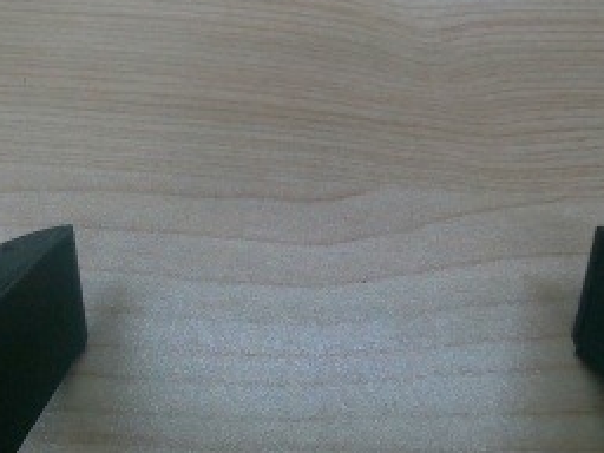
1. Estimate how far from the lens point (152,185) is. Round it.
approx. 0.11 m
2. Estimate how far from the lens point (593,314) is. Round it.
approx. 0.08 m
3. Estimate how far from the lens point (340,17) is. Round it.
approx. 0.13 m
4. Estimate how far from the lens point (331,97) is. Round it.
approx. 0.12 m
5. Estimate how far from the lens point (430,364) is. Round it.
approx. 0.10 m
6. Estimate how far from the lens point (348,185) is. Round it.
approx. 0.11 m
